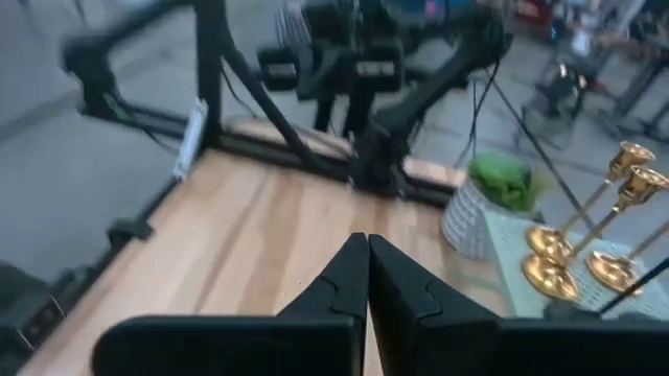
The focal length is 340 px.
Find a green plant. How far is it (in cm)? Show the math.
Location: (512, 184)
Opposite edges: (470, 164), (538, 196)
Span in the image = sqrt((538 - 470)**2 + (196 - 164)**2) = 75 px
True span ~ 12.1 cm
Distance = focal length * true span / span in the image = 340 * 12.1 / 75 = 54.9 cm
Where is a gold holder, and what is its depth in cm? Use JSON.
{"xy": [549, 244], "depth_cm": 44.1}
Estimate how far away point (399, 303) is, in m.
0.07
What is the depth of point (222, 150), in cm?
70.9
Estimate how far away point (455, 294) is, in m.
0.07
